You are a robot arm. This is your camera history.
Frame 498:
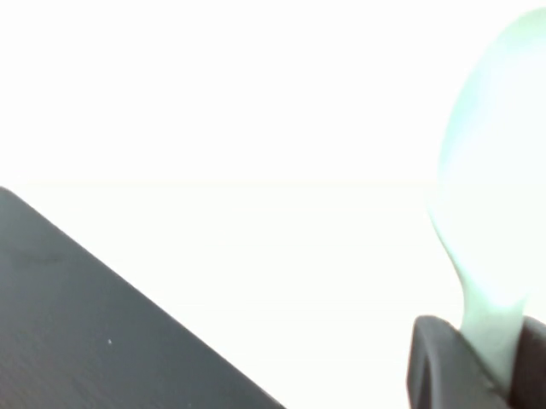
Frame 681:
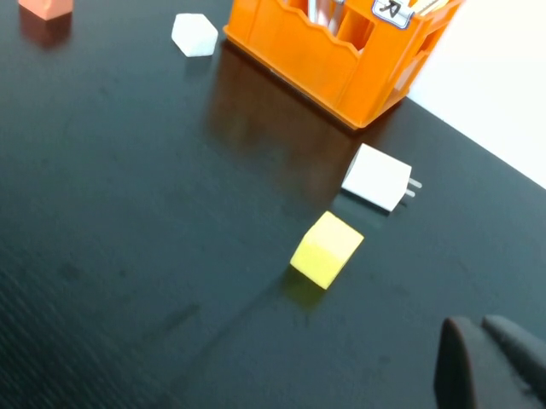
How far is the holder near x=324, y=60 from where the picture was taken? 54.4 cm
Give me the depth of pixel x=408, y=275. 44.3 cm
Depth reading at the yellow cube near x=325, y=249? 37.8 cm
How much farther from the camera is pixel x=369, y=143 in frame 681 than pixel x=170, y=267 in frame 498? 16.8 cm
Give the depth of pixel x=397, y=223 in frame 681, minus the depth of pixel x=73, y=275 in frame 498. 7.3 cm
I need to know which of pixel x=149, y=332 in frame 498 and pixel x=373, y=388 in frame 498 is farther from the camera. pixel x=149, y=332 in frame 498
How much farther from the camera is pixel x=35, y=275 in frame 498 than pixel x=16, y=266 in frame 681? 8.1 cm
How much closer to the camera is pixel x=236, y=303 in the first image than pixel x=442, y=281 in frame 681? 9.0 cm
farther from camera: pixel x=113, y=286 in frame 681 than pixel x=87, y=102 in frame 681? nope
